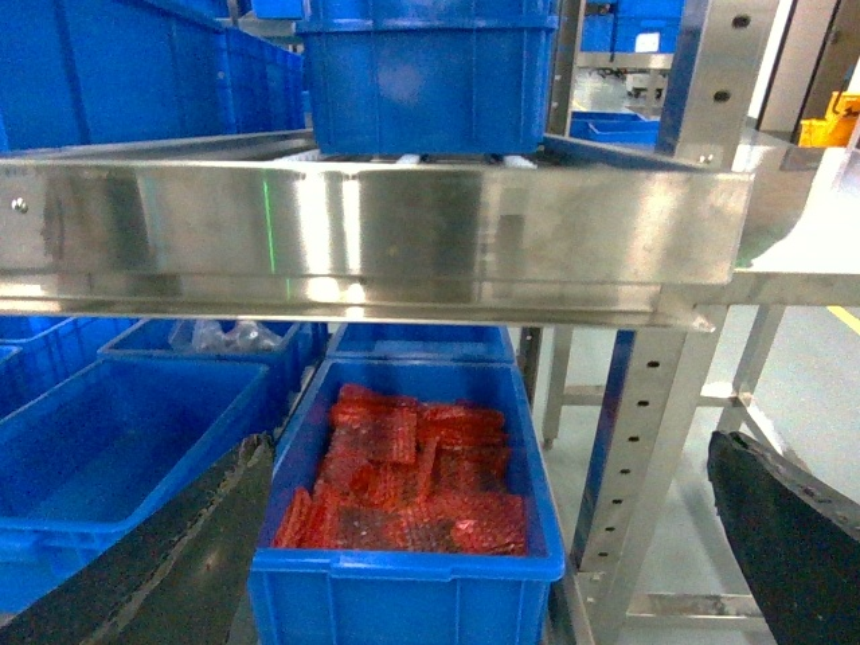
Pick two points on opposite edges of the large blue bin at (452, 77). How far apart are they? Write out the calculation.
Physical size: about 32.6 cm
Opposite edges: (311, 77), (548, 77)
Apparent size = 548 - 311 = 237 px
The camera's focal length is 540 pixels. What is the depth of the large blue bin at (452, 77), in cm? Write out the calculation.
Distance from the camera = focal length * physical size / apparent size = 540 * 32.6 / 237 = 74.3 cm
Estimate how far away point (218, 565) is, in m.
0.079
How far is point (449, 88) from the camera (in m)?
0.734
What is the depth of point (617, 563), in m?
0.699
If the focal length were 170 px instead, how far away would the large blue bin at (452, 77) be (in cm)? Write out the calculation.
Distance from the camera = focal length * physical size / apparent size = 170 * 32.6 / 237 = 23.4 cm
